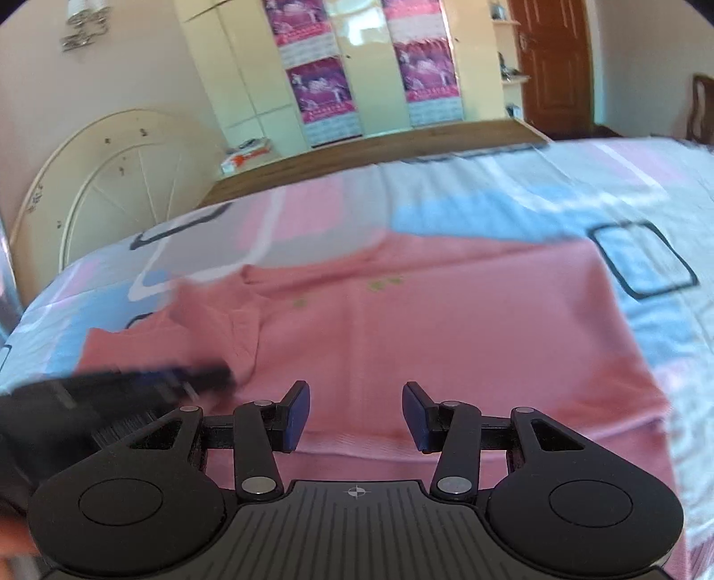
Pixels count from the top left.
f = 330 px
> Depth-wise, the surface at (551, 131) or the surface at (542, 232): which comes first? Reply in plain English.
Pretty sure it's the surface at (542, 232).
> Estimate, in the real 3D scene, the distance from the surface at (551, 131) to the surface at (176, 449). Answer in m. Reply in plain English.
I'd say 3.44 m.
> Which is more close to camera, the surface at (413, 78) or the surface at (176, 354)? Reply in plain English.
The surface at (176, 354) is closer.
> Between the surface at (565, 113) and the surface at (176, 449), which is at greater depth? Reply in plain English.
The surface at (565, 113) is farther.
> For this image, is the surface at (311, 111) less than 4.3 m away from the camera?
yes
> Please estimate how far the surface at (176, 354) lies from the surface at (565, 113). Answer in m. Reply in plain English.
3.49 m
